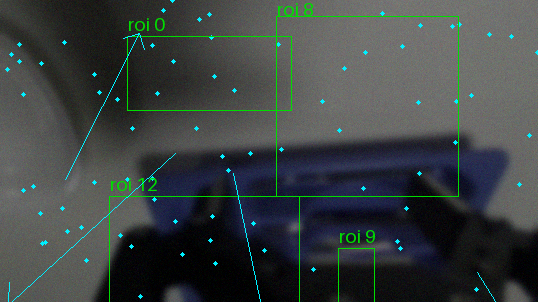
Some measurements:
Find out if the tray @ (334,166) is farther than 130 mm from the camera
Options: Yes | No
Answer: Yes
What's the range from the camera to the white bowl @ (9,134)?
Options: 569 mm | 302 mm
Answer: 302 mm
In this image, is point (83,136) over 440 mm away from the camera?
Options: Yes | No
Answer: No
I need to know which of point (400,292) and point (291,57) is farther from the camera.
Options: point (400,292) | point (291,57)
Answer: point (291,57)
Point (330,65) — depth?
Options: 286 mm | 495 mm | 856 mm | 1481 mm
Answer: 286 mm
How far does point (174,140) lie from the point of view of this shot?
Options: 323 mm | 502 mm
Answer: 323 mm
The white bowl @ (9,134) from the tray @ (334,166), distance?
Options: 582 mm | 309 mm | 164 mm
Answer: 309 mm
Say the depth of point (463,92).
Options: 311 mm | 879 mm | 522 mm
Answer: 311 mm
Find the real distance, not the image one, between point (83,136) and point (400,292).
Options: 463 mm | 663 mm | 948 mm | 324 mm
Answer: 324 mm
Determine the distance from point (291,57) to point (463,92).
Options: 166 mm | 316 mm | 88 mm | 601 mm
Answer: 166 mm
